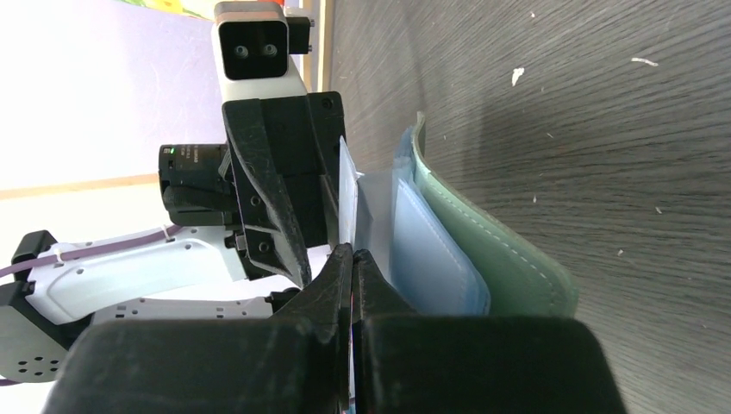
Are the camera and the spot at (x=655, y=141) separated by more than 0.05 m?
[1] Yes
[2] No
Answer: [1] Yes
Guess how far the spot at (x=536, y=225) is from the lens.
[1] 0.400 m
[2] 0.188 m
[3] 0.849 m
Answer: [2] 0.188 m
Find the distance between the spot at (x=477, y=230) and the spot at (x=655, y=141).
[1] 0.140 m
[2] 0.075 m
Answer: [2] 0.075 m
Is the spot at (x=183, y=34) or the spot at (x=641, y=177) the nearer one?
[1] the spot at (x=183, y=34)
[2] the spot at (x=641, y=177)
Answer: [2] the spot at (x=641, y=177)
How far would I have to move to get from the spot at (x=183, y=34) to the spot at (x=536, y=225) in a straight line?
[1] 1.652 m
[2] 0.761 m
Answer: [2] 0.761 m
